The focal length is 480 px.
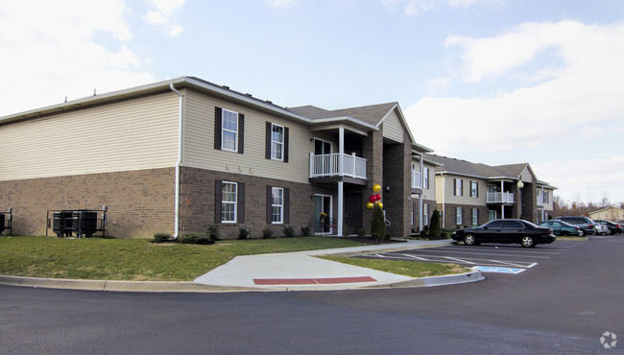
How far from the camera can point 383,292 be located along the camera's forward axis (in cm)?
971

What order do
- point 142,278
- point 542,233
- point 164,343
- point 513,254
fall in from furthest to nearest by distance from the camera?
point 542,233 → point 513,254 → point 142,278 → point 164,343

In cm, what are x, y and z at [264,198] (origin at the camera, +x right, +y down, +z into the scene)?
(-210, 91, 2105)

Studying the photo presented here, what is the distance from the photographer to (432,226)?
96.2 ft

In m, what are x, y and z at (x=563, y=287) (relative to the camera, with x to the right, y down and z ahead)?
(5.48, 2.40, 10.40)

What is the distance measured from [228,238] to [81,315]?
39.3 feet

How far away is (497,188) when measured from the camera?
5159cm

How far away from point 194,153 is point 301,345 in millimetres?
13318

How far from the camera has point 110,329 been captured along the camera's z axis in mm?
6184

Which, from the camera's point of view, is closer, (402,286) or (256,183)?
(402,286)

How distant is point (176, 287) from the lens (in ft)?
31.6

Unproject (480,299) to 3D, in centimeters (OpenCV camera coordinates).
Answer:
(313, 227, 884)

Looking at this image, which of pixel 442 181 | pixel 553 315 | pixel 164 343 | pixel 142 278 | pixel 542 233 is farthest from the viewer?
pixel 442 181

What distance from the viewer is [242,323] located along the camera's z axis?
21.7ft

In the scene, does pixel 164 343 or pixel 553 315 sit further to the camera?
pixel 553 315

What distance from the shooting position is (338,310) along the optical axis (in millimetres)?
7727

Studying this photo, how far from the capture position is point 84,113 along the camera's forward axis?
20547 millimetres

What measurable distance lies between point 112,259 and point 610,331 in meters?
10.8

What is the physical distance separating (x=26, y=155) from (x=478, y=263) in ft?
68.5

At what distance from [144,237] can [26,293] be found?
354 inches

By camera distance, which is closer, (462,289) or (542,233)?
(462,289)

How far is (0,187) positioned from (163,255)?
53.4 feet

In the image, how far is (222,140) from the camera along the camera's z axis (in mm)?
19172
